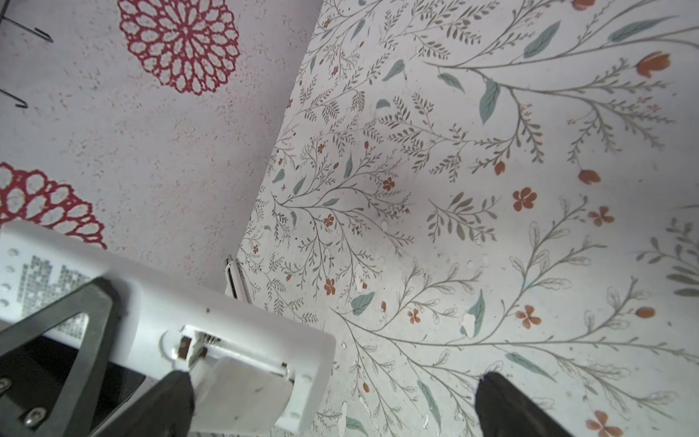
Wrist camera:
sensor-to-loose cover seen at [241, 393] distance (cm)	14
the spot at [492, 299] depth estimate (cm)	23
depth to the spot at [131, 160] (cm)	44
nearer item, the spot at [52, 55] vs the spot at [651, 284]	spot at [651, 284]
